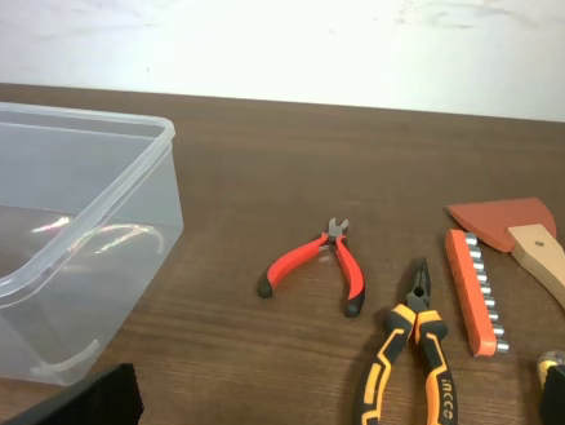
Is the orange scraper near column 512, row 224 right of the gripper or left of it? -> From what I can see, right.
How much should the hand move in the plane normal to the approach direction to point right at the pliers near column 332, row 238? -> The sideways and vertical offset from the gripper's axis to the pliers near column 332, row 238 is 0.2 in left and 3.3 in down.
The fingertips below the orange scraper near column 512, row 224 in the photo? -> Yes.
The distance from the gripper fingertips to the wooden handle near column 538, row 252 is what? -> The fingertips are 11.7 in from the wooden handle near column 538, row 252.
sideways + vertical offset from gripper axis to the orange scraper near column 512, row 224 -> To line the gripper up with the orange scraper near column 512, row 224 in its own frame, it should move 6.3 in right and 3.2 in down.
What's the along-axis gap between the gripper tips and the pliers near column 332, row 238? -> About 10.0 in.
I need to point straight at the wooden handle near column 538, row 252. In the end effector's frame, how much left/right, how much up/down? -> Aligning the claw with the wooden handle near column 538, row 252 in the tool frame takes 6.5 in right and 3.4 in down.
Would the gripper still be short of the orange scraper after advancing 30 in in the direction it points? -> no
